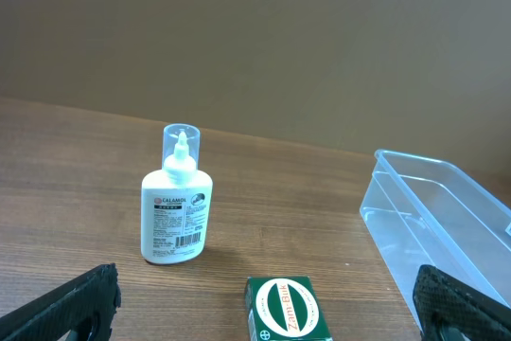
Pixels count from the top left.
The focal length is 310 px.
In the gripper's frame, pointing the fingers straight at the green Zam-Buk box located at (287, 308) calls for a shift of 0.017 metres to the right and 0.150 metres down.
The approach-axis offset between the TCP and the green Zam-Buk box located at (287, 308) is 0.114 metres.
